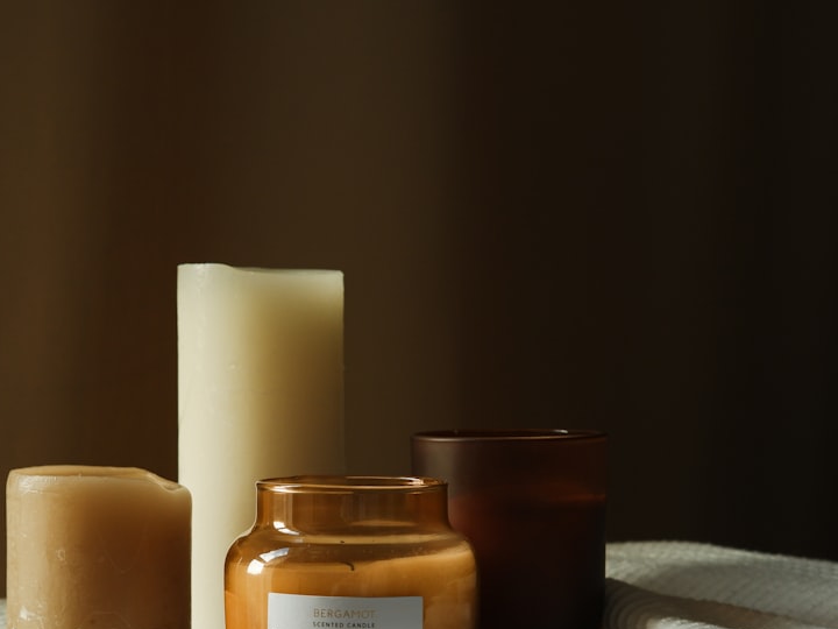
Judging from the image, the jar lip seen at column 349, row 483 is about 6.5 cm long.
The real-world distance between the jar lip seen at column 349, row 483 and the white pillar candle seen at column 250, row 401 is approximately 10.0 cm.
The true length of the jar rim seen at column 509, row 435, not its pixel size, is 7.4 cm.
Measured in 3D, the distance from the tan pillar candle seen at column 97, row 567 to the jar rim seen at column 509, row 435 is 16.8 cm.
